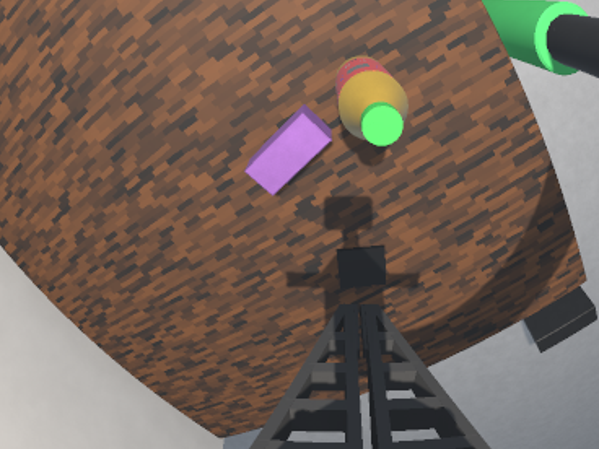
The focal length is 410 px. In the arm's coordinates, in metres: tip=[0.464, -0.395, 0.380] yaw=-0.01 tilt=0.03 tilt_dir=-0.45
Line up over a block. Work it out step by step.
Block: at (288, 150)
Going straight down, the gripper lands at: (333, 90)
Error right in the image: about -0.048 m
Error up in the image: about -0.056 m
Image right, in the arm's axes = (cos(yaw), sin(yaw)) = (cos(-0.01), sin(-0.01)) = (1.000, -0.010)
Image up, in the arm's axes = (-sin(yaw), cos(yaw)) = (0.010, 1.000)
Move = error right * image right + error up * image up = -0.048 * (1.000, -0.010) + (-0.056) * (0.010, 1.000) = (-0.049, -0.056) m
Target = tip + move = (0.464, -0.395) + (-0.049, -0.056) = (0.415, -0.451) m
Length of the move = sqrt((-0.049)^2 + (-0.056)^2) = 0.074 m
Already lined up (within 0.02 m)? 0.074 >= 0.02, so no
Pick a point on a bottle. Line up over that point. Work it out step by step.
Bottle: at (367, 95)
Going straight down, the gripper lands at: (333, 90)
Error right in the image: about 0.022 m
Error up in the image: about 0.027 m
Image right, in the arm's axes = (cos(yaw), sin(yaw)) = (cos(-0.01), sin(-0.01)) = (1.000, -0.010)
Image up, in the arm's axes = (-sin(yaw), cos(yaw)) = (0.010, 1.000)
Move = error right * image right + error up * image up = 0.022 * (1.000, -0.010) + 0.027 * (0.010, 1.000) = (0.022, 0.027) m
Target = tip + move = (0.464, -0.395) + (0.022, 0.027) = (0.486, -0.368) m
Length of the move = sqrt(0.022^2 + 0.027^2) = 0.035 m
Already lined up (within 0.02 m)? 0.035 >= 0.02, so no
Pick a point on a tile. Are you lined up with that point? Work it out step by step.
Tile: at (362, 265)
Going straight down, the gripper lands at: (333, 90)
Error right in the image: about 0.042 m
Error up in the image: about -0.237 m
Image right, in the arm's axes = (cos(yaw), sin(yaw)) = (cos(-0.01), sin(-0.01)) = (1.000, -0.010)
Image up, in the arm's axes = (-sin(yaw), cos(yaw)) = (0.010, 1.000)
Move = error right * image right + error up * image up = 0.042 * (1.000, -0.010) + (-0.237) * (0.010, 1.000) = (0.040, -0.237) m
Target = tip + move = (0.464, -0.395) + (0.040, -0.237) = (0.504, -0.632) m
Length of the move = sqrt(0.040^2 + (-0.237)^2) = 0.240 m
Lined up (within 0.02 m)? 0.240 >= 0.02, so no
